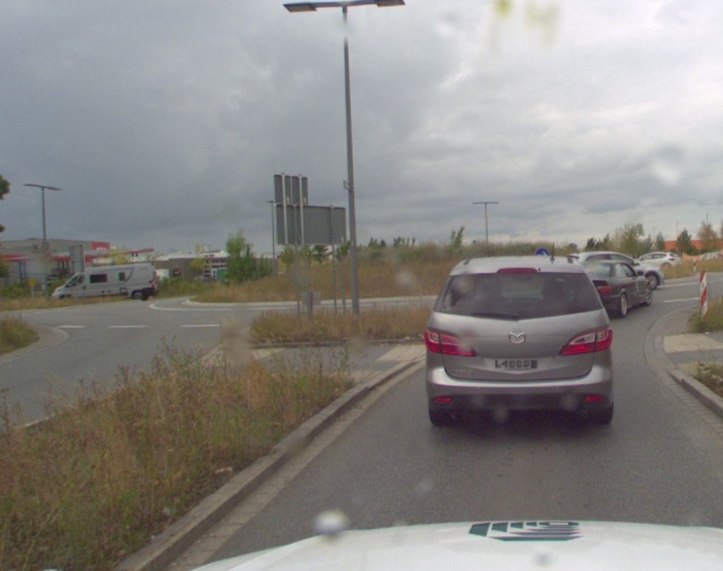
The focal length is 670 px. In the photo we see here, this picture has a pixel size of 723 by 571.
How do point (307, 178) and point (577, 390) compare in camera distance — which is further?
point (307, 178)

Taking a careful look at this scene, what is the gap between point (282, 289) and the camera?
31.3m

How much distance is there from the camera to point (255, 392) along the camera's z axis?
697 cm

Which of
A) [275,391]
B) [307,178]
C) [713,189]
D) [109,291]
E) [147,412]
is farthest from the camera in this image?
[109,291]

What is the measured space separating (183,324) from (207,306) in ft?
28.1

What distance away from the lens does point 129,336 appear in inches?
731

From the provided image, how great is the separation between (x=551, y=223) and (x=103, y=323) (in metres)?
15.8

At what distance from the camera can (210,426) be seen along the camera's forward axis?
18.2ft

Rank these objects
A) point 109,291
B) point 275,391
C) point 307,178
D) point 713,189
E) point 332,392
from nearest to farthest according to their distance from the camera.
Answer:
1. point 275,391
2. point 332,392
3. point 713,189
4. point 307,178
5. point 109,291

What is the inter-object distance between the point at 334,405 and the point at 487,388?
2.12 meters

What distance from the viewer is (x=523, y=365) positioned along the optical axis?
5.61 meters

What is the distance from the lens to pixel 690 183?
46.4 ft

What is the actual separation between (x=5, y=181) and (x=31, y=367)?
1148 centimetres

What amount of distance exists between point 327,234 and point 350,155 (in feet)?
7.63

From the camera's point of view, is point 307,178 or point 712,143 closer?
point 712,143

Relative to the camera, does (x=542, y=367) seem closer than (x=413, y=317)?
Yes

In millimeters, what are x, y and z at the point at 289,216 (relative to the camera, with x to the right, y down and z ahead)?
(-1435, -1519, 15736)

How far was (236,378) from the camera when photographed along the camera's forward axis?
7.94 metres

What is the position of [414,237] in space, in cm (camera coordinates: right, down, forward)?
(329, -269, 3839)

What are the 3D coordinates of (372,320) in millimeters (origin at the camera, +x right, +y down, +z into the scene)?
(355, 687, 13778)

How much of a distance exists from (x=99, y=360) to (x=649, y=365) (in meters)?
9.96

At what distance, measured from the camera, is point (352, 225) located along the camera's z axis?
1471 cm

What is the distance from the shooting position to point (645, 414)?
20.3 feet
